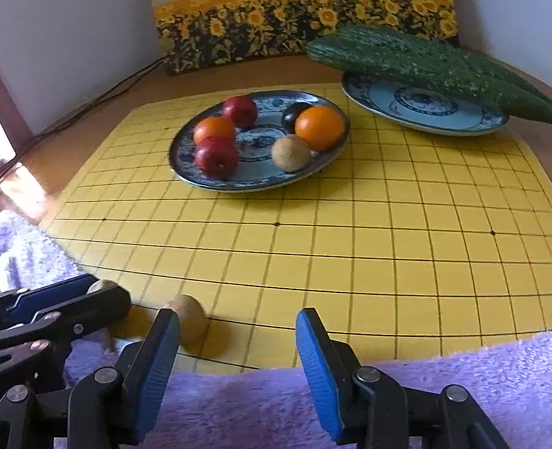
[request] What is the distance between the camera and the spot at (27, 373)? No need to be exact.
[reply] approx. 63mm
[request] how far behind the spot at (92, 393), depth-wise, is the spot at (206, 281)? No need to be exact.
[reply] approx. 112mm
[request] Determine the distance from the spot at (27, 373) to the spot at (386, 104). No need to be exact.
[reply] approx. 315mm
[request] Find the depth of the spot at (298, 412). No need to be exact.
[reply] approx. 99mm
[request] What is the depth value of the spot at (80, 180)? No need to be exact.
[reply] approx. 275mm
